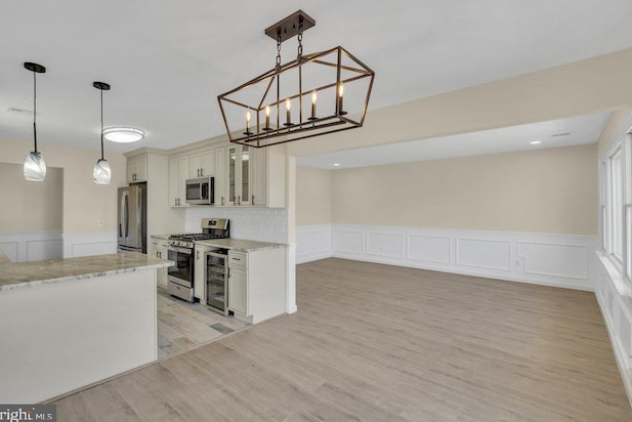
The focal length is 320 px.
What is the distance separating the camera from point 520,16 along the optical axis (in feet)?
5.63

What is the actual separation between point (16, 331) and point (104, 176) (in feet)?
4.33

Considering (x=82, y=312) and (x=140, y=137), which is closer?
(x=82, y=312)

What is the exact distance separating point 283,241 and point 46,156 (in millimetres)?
4198

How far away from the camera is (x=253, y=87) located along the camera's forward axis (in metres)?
2.69

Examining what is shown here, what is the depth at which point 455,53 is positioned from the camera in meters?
2.13

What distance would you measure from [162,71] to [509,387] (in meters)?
3.61

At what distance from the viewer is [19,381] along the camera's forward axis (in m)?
2.16

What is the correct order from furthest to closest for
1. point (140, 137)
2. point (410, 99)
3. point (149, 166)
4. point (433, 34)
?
point (149, 166) → point (140, 137) → point (410, 99) → point (433, 34)

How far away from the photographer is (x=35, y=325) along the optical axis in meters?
2.24

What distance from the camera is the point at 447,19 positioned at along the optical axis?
5.74 feet

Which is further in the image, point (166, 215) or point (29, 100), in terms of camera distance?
point (166, 215)

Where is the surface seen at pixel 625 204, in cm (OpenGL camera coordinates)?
(276, 6, -285)

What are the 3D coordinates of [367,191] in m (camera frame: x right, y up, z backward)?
(1.29, 0.51, -8.02)

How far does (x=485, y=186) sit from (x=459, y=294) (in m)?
2.41

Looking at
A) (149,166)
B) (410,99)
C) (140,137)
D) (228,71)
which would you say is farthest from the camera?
(149,166)

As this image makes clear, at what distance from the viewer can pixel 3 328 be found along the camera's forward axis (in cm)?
212

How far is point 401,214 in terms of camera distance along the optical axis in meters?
7.48

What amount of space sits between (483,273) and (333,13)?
602 cm

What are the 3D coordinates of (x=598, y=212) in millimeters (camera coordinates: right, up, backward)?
(4192, -21, -4736)

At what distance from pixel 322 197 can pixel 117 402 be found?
21.8 feet

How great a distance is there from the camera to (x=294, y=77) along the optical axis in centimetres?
249

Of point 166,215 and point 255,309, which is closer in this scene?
point 255,309
